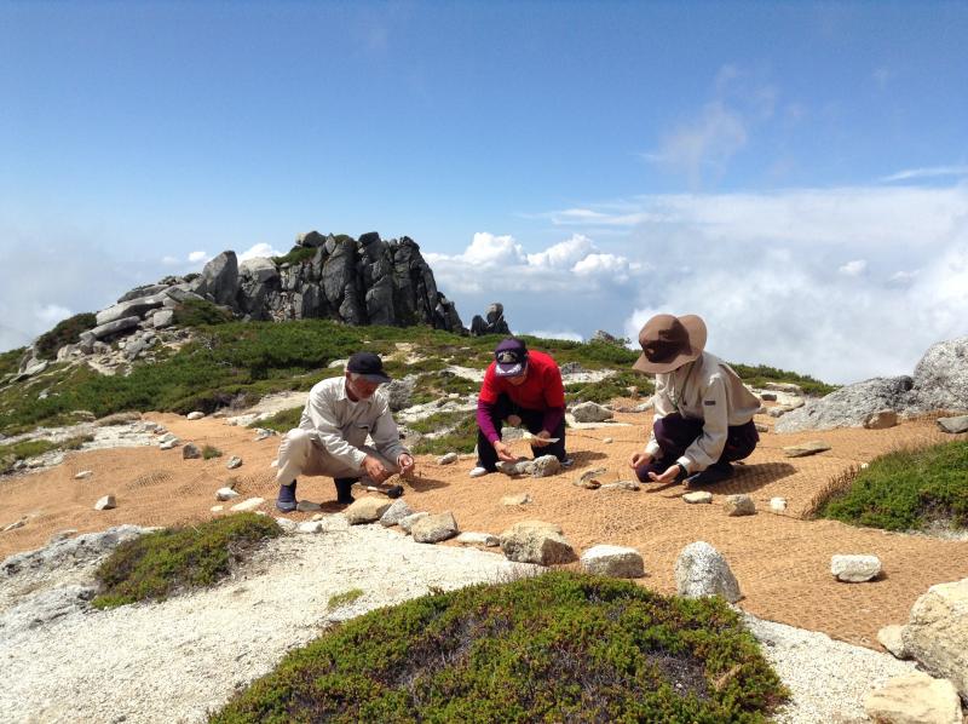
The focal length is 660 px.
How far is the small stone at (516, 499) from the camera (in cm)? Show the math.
Opposite edges: (502, 502), (530, 497)
Actual span ≈ 32.2 cm
Apparent span = sqrt((530 - 502)^2 + (502 - 497)^2) = 28 px
Depth = focal length * actual span / apparent span = 660 * 32.2 / 28 = 759.0 cm
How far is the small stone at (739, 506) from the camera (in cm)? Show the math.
Opposite edges: (723, 505), (755, 505)
Actual span ≈ 29.5 cm
Apparent span = 755 - 723 = 32 px
Depth = focal length * actual span / apparent span = 660 * 29.5 / 32 = 608.4 cm
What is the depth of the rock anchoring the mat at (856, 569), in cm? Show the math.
Opposite edges: (829, 569), (882, 569)
Actual span ≈ 34.7 cm
Apparent span = 882 - 829 = 53 px
Depth = focal length * actual span / apparent span = 660 * 34.7 / 53 = 432.1 cm
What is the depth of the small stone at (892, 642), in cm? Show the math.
Opposite edges: (897, 624), (897, 658)
Actual span ≈ 18.1 cm
Apparent span = 658 - 624 = 34 px
Depth = focal length * actual span / apparent span = 660 * 18.1 / 34 = 351.4 cm
